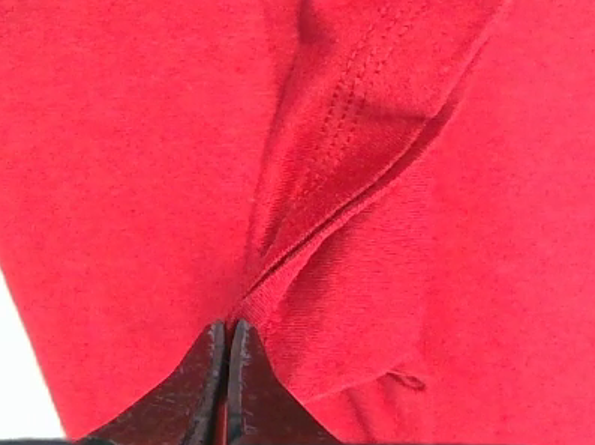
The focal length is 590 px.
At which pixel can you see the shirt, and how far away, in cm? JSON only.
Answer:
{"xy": [358, 105], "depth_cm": 16.8}

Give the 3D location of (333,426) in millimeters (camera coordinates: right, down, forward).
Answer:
(12, 69, 197)

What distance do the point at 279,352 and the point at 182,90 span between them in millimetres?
79

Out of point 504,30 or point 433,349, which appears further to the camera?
point 433,349

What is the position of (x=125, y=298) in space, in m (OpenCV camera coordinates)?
(-0.052, 0.023, 0.172)

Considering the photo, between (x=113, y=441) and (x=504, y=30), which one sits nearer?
(x=113, y=441)

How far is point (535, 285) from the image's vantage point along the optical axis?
0.669 feet

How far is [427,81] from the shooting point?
16.9 cm

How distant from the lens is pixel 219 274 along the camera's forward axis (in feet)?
0.576

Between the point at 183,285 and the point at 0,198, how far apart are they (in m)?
0.057

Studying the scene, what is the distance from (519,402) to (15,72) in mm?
196

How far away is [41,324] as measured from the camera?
6.77 inches

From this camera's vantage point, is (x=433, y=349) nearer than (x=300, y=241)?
No

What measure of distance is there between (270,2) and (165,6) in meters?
0.028

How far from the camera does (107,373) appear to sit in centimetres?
17.7

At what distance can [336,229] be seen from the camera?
17.0 cm

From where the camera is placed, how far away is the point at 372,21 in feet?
0.541

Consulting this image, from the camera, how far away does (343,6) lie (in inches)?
6.45
